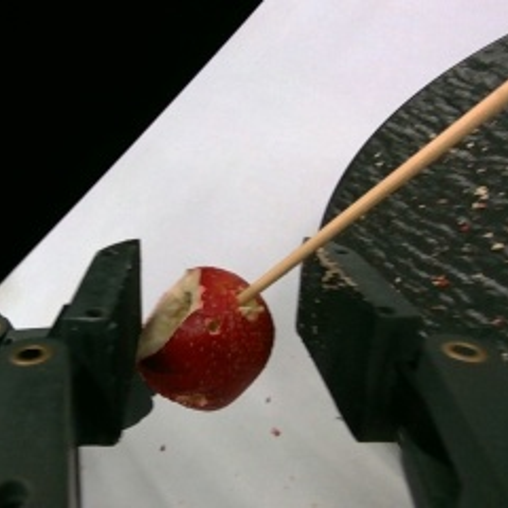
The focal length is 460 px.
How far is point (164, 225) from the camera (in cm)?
33.5
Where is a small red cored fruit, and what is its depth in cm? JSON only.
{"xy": [208, 335], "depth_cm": 8.7}
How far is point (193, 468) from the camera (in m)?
0.193
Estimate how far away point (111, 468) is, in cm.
22.2
